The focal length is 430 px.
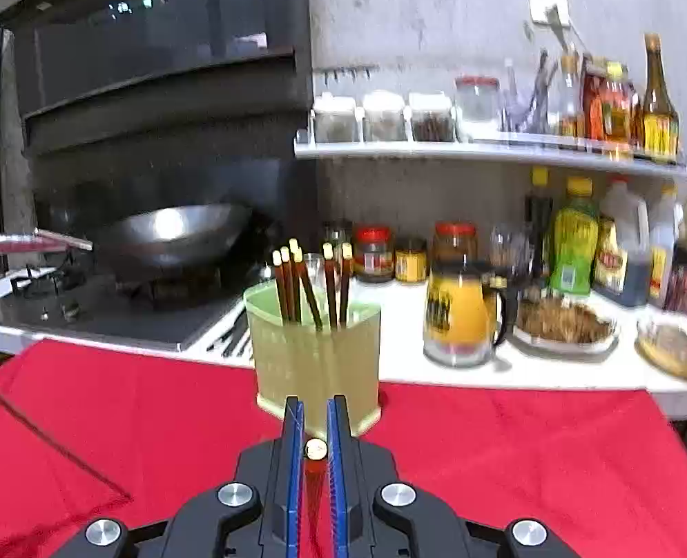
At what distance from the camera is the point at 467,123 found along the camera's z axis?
2.391 feet

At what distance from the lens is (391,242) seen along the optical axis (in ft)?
2.871

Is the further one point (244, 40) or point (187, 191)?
point (187, 191)

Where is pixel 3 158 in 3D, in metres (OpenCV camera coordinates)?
(-1.137, -0.438, 1.059)

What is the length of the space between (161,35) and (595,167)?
0.953m

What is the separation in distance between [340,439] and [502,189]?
0.844m

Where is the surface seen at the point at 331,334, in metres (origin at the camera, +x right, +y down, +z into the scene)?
(-0.011, 0.050, 0.380)

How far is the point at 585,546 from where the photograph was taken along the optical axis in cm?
26.1

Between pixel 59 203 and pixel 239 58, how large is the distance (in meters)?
0.722

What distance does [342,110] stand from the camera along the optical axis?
0.759 meters

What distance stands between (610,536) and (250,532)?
0.363 metres

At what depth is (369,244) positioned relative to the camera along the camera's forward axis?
2.841 ft

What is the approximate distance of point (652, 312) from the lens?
2.310 ft

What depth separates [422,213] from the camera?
2.925 feet

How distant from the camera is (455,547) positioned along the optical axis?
0.199ft

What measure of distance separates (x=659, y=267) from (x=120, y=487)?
0.963m

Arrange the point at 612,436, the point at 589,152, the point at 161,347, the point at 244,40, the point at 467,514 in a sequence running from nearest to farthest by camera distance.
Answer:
1. the point at 467,514
2. the point at 612,436
3. the point at 161,347
4. the point at 589,152
5. the point at 244,40

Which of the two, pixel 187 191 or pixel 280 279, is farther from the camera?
pixel 187 191

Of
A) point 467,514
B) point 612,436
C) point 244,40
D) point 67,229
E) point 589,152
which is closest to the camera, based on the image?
point 467,514

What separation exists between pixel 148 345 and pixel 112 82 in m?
0.692

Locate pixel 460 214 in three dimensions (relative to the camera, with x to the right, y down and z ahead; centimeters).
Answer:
(25.0, -13.9, 87.5)

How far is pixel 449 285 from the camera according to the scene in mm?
530

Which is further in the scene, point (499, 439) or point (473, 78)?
point (473, 78)
